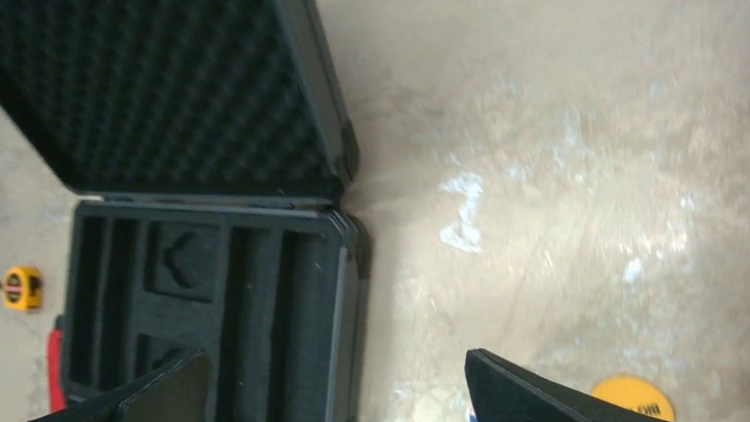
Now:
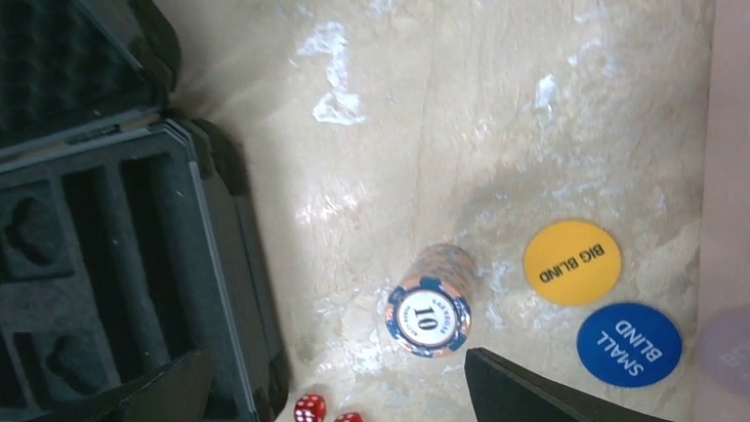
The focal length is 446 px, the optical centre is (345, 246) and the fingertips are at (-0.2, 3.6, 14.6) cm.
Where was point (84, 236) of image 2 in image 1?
[230, 275]
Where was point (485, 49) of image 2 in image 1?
[590, 226]
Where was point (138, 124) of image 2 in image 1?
[309, 208]
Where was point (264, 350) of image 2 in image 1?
[345, 411]
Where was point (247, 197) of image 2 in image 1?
[367, 282]
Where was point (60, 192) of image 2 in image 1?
[227, 237]
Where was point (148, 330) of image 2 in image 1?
[250, 364]
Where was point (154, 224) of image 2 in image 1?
[289, 283]
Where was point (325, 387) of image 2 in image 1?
out of view
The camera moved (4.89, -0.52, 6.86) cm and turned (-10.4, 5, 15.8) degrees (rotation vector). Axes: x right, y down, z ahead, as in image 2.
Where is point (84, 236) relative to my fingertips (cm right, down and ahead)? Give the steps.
Same point in image 1: (230, 275)
Lens distortion: small
Corrected for the turn = (230, 275) rotated by (10.4, -5, -15.8) degrees = (190, 231)
Parallax in x = 190 − 84 = 106 px
Pixels from centre = 190 − 345 = -155 px
Depth = (focal length × move right − pixels from centre × move ahead) / parallax = (446 × 4.89 − (-155) × 6.86) / 106 = (2180.94 − (-1063.3)) / 106 = 3244.24 / 106 = 30.6 cm
Right of the camera ≈ -18.1 cm
Down from the camera ≈ -0.7 cm
Offset = (right, down, depth) − fingertips = (-18.1, -0.7, 30.6) − (-0.2, 3.6, 14.6) = (-17.9, -4.3, 16.0) cm
Between the fingers? no
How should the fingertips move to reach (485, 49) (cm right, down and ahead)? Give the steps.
Same point in image 1: (590, 226)
Lens distortion: small
Corrected for the turn = (590, 226) rotated by (10.4, -5, -15.8) degrees = (525, 86)
Parallax in x = 525 − 485 = 40 px
Pixels from centre = 525 − 345 = 180 px
Depth = (focal length × move right − pixels from centre × move ahead) / parallax = (446 × 4.89 − 180 × 6.86) / 40 = (2180.94 − 1234.8) / 40 = 946.14 / 40 = 23.7 cm
Right of the camera = (x − centre x) × depth / focal length = (485 − 345) × 23.7 / 446 = 7.4 cm
Down from the camera = (y − centre y) × depth / focal length = (49 − 246) × 23.7 / 446 = -10.5 cm
Offset = (right, down, depth) − fingertips = (7.4, -10.5, 23.7) − (-0.2, 3.6, 14.6) = (7.6, -14.1, 9.1) cm
Between the fingers? no
